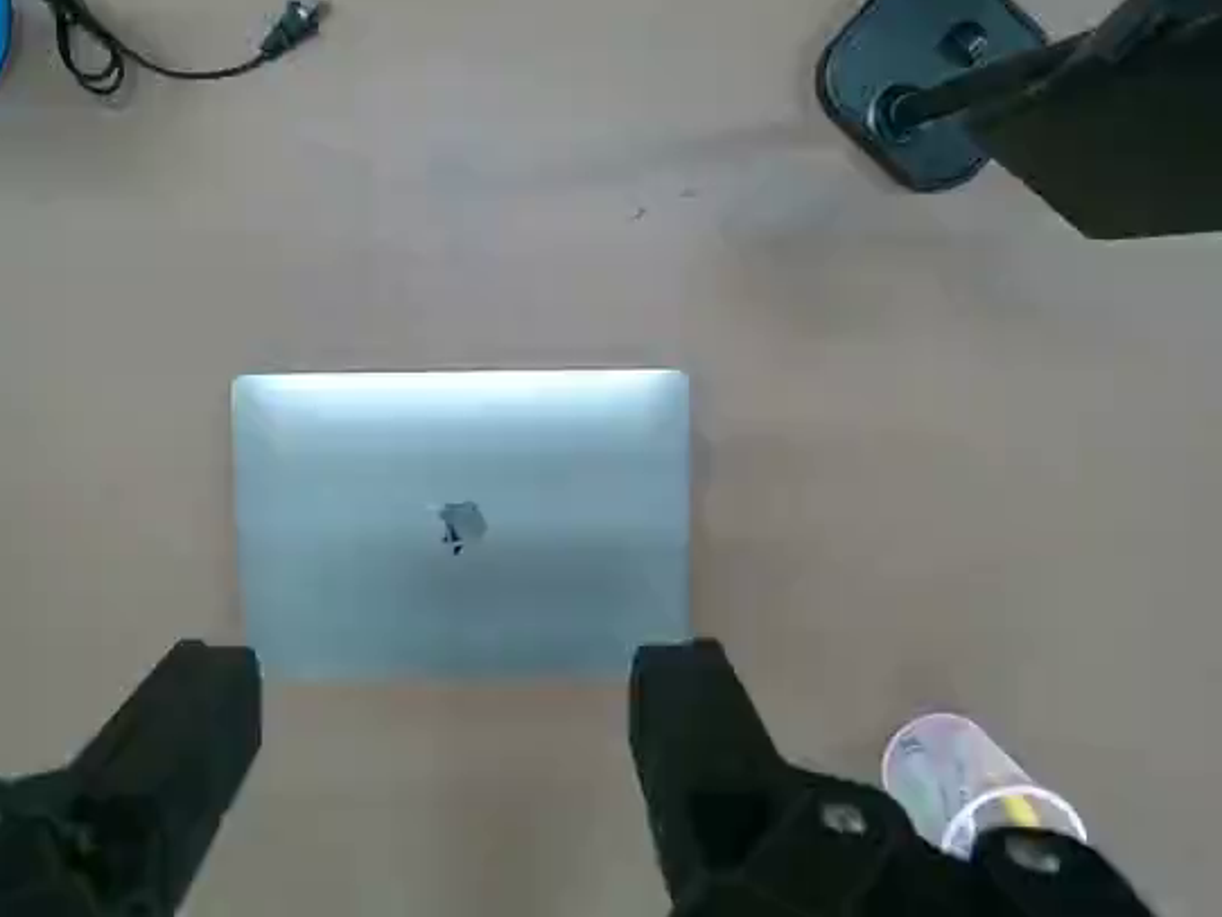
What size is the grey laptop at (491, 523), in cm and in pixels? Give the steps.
Physical size ≈ 30.5 cm
Edge pixels: (237, 527), (686, 520)
Apparent size = √((686 − 237)² + (527 − 520)²) = 449 px
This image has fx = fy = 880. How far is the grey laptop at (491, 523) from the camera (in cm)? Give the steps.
Depth = focal length × physical size / apparent size = 880 × 30.5 / 449 = 59.8 cm
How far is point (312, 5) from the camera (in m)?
0.560
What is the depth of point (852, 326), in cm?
58.5
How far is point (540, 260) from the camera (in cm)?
58.1
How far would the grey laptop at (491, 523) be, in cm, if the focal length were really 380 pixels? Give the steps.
Depth = focal length × physical size / apparent size = 380 × 30.5 / 449 = 25.8 cm
